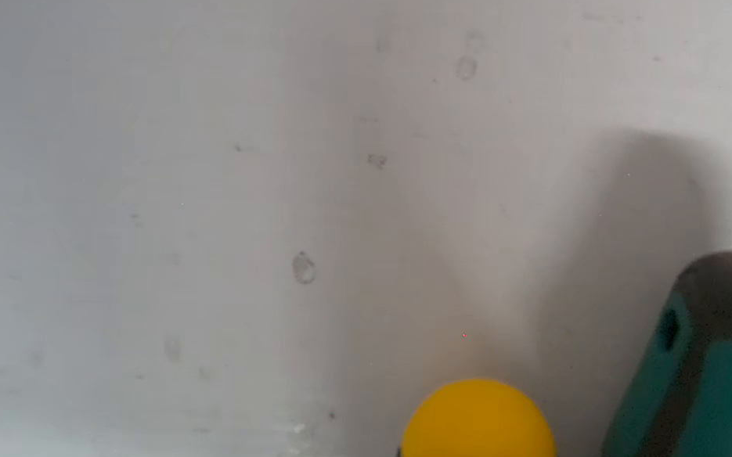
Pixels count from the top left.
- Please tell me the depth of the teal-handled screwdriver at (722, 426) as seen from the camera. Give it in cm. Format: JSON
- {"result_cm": 6.6}
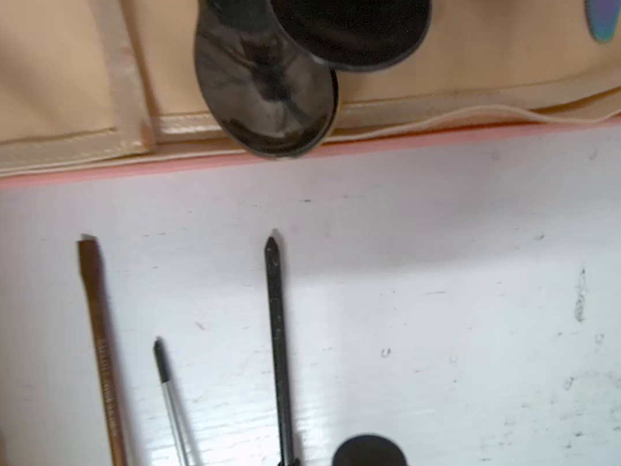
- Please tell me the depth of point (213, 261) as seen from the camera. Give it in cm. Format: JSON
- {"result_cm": 14.6}
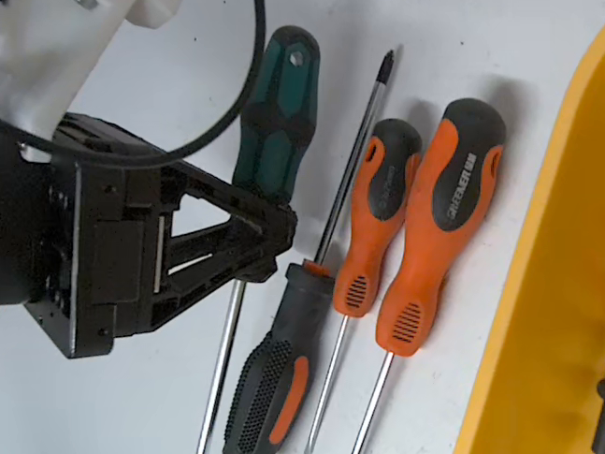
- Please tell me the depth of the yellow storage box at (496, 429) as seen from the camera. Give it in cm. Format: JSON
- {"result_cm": 16.8}
